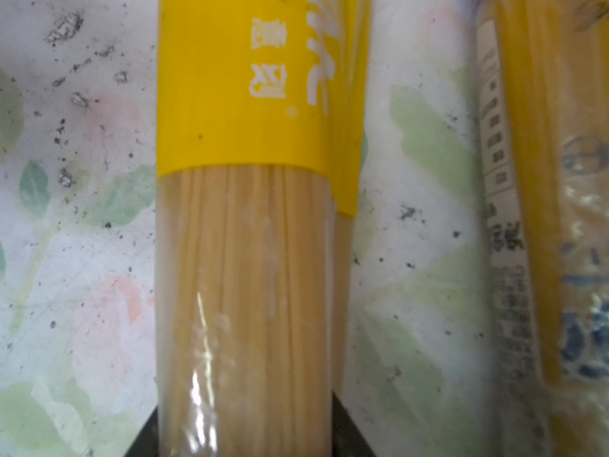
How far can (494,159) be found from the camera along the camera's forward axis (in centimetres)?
11.0

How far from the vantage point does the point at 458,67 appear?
131 mm

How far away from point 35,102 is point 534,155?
180mm

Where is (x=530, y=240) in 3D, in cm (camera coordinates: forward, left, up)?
(9.8, -5.9, -0.3)

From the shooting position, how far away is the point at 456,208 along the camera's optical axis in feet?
0.402

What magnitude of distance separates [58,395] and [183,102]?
109 millimetres

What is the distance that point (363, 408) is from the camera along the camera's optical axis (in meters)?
0.110

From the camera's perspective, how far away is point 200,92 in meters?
0.077

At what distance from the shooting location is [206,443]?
6.1 cm

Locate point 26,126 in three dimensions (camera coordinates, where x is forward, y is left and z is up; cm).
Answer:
(11.6, 11.9, 4.1)

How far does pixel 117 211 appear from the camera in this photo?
11.3 centimetres

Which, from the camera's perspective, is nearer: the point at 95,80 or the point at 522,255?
the point at 522,255

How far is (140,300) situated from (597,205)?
0.447 feet

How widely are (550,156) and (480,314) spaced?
0.163 ft

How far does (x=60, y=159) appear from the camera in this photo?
115 mm

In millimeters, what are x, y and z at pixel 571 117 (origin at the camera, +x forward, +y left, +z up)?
(95, -67, 27)

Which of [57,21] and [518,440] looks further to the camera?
[57,21]

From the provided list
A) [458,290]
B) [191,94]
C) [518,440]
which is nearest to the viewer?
[191,94]

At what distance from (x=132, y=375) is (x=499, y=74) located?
0.152 m

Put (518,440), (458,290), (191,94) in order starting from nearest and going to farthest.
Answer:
(191,94), (518,440), (458,290)

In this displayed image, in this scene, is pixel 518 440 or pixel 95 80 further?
pixel 95 80

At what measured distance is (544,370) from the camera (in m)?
0.094

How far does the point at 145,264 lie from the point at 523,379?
0.399ft
